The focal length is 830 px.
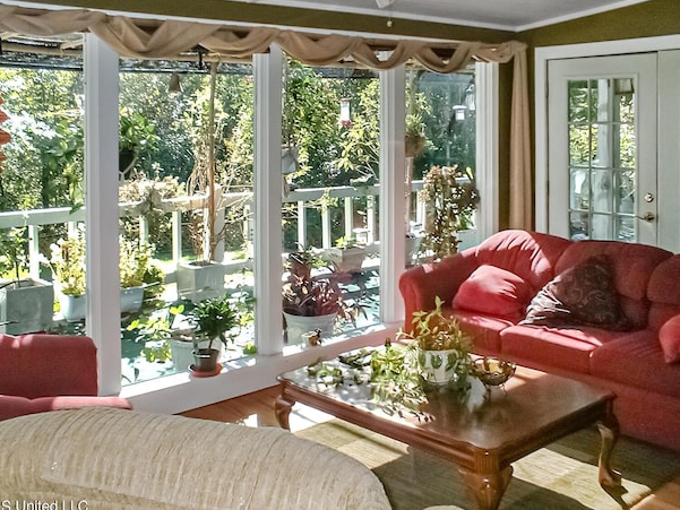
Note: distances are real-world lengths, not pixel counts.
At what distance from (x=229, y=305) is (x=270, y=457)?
367 cm

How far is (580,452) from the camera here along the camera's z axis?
4.00 meters

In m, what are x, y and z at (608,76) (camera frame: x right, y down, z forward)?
(1.84, -1.23, 5.73)

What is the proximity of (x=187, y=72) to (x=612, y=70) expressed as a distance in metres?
2.90

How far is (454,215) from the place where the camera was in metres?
6.13

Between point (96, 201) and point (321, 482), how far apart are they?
3332 mm

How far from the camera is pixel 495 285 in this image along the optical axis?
16.5 ft

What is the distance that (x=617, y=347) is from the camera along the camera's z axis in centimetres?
421

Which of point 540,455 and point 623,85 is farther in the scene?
point 623,85

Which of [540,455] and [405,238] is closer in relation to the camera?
[540,455]

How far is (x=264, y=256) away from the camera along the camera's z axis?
5.07m

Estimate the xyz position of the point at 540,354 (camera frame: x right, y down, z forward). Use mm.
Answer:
(1081, 537, 4501)

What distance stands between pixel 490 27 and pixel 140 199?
120 inches

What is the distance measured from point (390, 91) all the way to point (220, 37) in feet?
5.02

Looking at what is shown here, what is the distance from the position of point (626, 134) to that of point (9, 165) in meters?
3.91

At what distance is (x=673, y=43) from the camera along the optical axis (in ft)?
17.4

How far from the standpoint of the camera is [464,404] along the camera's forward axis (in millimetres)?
3413

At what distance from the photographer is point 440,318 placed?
3.82 m

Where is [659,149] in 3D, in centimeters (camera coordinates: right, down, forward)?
(209, -69, 548)

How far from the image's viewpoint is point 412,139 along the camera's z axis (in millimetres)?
5851

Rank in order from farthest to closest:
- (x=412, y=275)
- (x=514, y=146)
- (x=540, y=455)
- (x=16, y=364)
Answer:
(x=514, y=146) > (x=412, y=275) > (x=540, y=455) > (x=16, y=364)

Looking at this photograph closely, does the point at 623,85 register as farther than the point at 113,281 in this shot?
Yes

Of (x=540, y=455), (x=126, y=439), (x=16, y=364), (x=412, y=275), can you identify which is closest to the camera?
(x=126, y=439)
